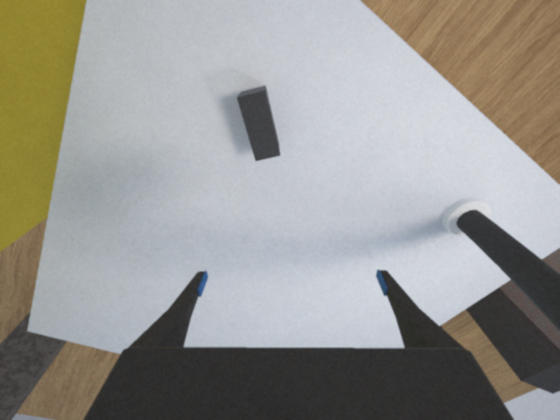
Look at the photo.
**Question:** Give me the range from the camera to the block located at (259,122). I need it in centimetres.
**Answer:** around 37.1 cm

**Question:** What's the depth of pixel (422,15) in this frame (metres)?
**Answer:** around 1.055 m

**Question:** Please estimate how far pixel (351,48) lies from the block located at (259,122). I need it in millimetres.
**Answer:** around 181 mm

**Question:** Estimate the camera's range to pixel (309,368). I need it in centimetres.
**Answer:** around 7.7 cm

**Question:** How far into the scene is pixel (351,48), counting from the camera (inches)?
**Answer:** around 15.0 in

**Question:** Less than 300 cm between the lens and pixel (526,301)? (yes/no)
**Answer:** yes

